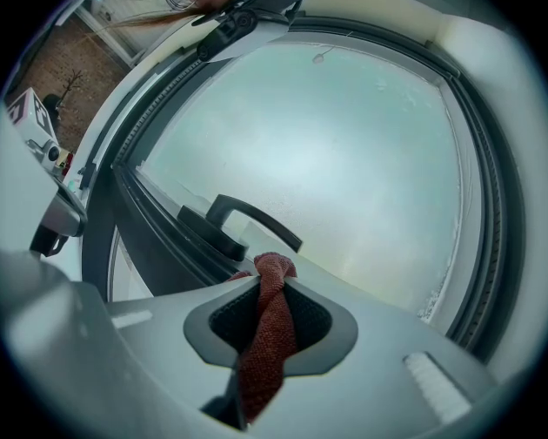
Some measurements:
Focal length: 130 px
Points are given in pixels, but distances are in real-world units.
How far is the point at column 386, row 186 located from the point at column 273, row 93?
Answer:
Roughly 29.3 centimeters in a straight line.
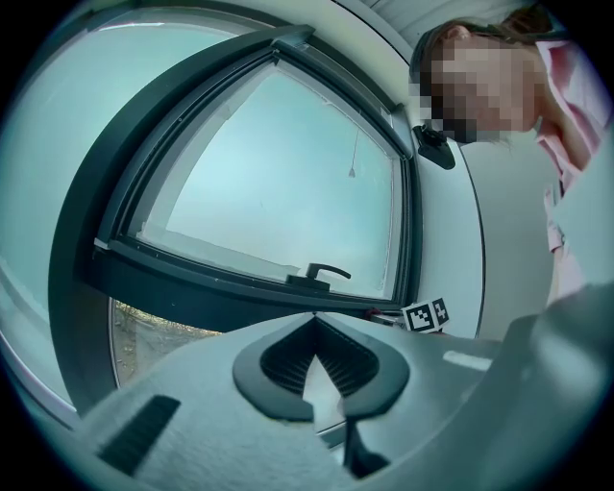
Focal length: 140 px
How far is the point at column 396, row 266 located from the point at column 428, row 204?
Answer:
Roughly 34.9 centimeters in a straight line.
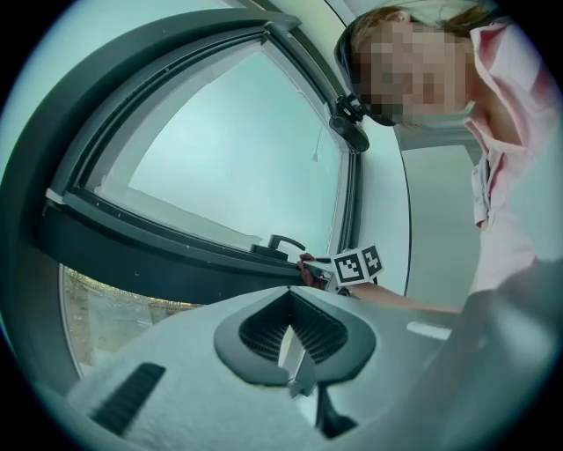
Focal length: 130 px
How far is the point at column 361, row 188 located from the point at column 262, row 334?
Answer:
Roughly 81.5 centimeters in a straight line.
